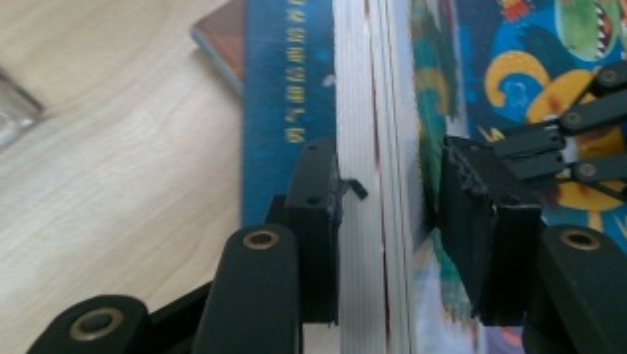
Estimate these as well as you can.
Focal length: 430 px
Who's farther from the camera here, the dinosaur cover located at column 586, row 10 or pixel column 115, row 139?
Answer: The dinosaur cover located at column 586, row 10.
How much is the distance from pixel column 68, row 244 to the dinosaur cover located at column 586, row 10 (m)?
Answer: 0.300 m.
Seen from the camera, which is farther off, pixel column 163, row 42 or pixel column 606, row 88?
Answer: Pixel column 163, row 42.
